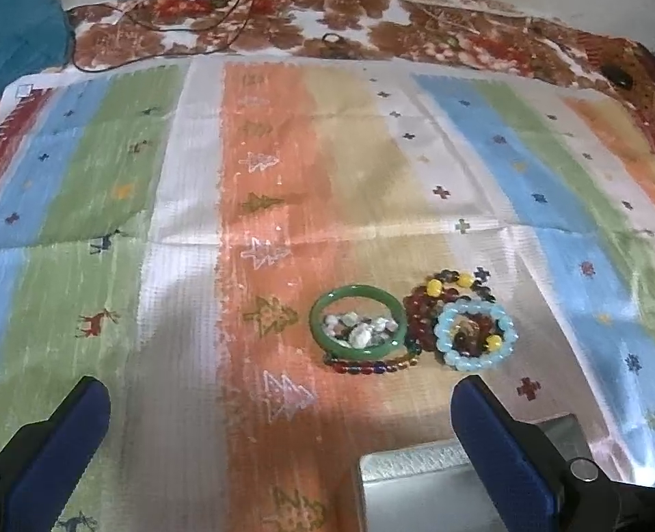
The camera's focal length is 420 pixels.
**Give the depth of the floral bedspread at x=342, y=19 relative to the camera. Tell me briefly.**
It's roughly 30.1 in from the lens.

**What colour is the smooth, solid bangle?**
The smooth bangle is green.

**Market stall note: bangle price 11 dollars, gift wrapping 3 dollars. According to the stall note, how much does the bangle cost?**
The bangle costs 11 dollars.

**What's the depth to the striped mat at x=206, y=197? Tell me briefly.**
Maybe 15.7 in.

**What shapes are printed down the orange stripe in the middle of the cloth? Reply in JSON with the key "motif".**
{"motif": "trees and stars"}

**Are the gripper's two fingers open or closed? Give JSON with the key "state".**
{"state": "open"}

